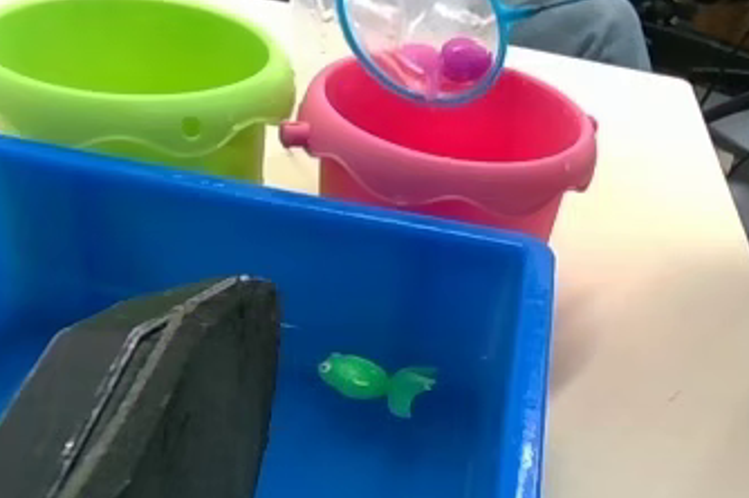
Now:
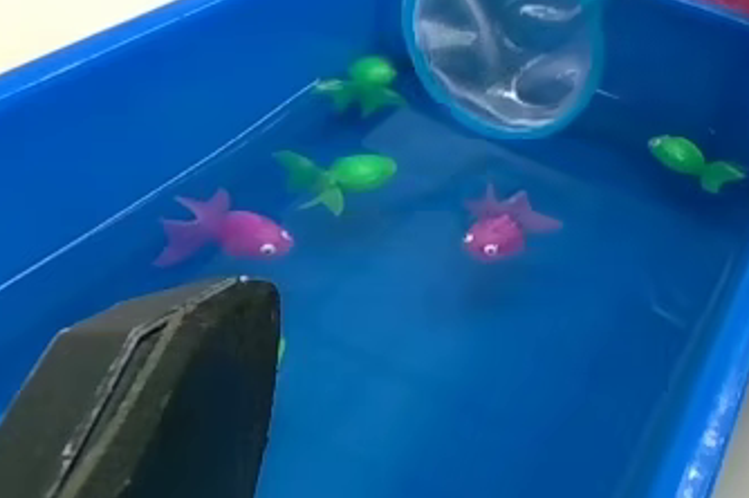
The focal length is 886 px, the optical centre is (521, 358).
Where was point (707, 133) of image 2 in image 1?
[386, 344]
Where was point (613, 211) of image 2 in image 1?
[309, 463]
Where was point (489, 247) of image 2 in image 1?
out of view
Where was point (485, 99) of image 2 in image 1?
hidden
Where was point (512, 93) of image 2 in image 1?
hidden
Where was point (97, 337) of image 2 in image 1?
on the gripper
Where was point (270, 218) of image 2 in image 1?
out of view
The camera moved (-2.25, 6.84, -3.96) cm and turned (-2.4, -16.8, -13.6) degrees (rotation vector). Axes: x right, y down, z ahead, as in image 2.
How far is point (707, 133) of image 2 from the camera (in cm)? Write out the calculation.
Match in image 1: (386, 344)
Lens distortion: small
With the camera's turn undone = (386, 344) rotated by (2.4, 16.8, 13.6) degrees = (657, 306)
Shift in y = 306 - 133 = 173 px
Pixels from centre = 306 - 358 = -52 px
Depth = (focal length · move down - pixels from centre · move ahead) / shift = (886 · 6.84 - (-52) · (-3.96)) / 173 = (6060.24 - 205.92) / 173 = 5854.32 / 173 = 33.8 cm
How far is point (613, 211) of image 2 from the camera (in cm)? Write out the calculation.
Match in image 1: (309, 463)
Lens distortion: small
With the camera's turn undone = (309, 463) rotated by (2.4, 16.8, 13.6) degrees = (557, 402)
Shift in y = 402 - 211 = 191 px
Pixels from centre = 402 - 358 = 44 px
Depth = (focal length · move down - pixels from centre · move ahead) / shift = (886 · 6.84 - 44 · (-3.96)) / 191 = (6060.24 - (-174.24)) / 191 = 6234.48 / 191 = 32.6 cm
